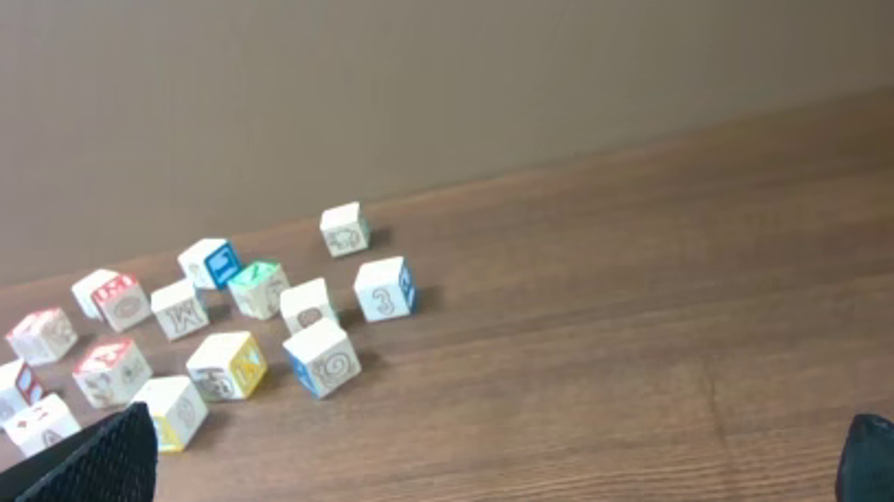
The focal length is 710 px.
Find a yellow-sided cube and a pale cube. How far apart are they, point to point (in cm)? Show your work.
Yellow-sided cube: pixel (228, 367), depth ≈ 41.8 cm
Pale cube: pixel (44, 421), depth ≈ 40.6 cm
Offset across the image ≈ 10.7 cm
Depth offset = 41.8 - 40.6 = 1.2 cm
Distance = √(offset across the image² + depth offset²) = √(10.7² + 1.2²) = 10.8 cm
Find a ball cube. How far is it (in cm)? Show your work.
Location: (325, 364)
Edges: (307, 330), (338, 386)
Size in the image = √((338 - 307)² + (386 - 330)²) = 64 px
Physical size ≈ 3.7 cm
Distance = focal length × physical size / size in the image = 710 × 3.7 / 64 = 41.0 cm
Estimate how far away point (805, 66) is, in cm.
59.5
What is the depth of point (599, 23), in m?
0.58
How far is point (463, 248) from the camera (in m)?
0.53
